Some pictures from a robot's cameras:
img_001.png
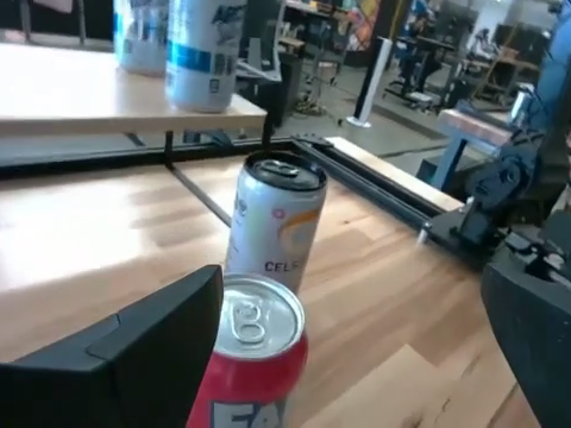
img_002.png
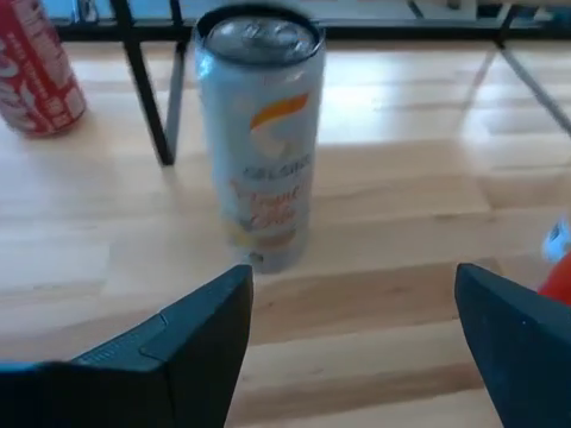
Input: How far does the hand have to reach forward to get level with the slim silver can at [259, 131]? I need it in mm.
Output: 76 mm
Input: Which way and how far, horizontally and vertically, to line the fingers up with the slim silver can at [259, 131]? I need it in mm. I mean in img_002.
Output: 38 mm to the left; 33 mm up
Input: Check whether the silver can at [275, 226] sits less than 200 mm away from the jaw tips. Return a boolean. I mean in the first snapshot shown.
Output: true
